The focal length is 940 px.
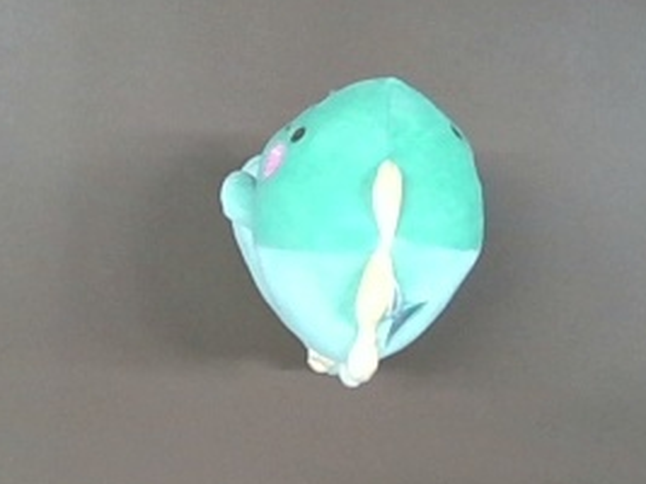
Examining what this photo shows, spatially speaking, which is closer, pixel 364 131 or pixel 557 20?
pixel 364 131

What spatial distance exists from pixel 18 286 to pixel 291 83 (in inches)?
8.09

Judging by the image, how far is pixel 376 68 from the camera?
565mm

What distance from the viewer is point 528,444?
588mm

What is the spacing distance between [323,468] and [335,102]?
26.1 cm

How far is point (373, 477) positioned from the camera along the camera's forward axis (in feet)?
1.91

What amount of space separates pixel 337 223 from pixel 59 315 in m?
0.24

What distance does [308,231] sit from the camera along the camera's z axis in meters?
0.39

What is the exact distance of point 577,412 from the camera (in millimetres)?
588

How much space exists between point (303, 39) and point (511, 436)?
274mm

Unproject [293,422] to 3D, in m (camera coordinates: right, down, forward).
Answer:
(-0.019, 0.112, 0.576)

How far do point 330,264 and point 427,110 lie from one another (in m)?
0.08

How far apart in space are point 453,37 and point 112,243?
0.24 meters

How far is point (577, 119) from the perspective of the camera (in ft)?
1.89

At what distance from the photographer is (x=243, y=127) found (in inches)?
22.10

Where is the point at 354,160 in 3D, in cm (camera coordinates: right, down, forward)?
(1.2, -3.3, 39.2)

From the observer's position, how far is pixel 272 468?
1.893 ft

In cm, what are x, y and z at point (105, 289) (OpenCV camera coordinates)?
(-13.3, 2.9, 56.1)

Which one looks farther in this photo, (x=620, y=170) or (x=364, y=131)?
(x=620, y=170)

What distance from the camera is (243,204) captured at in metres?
0.46
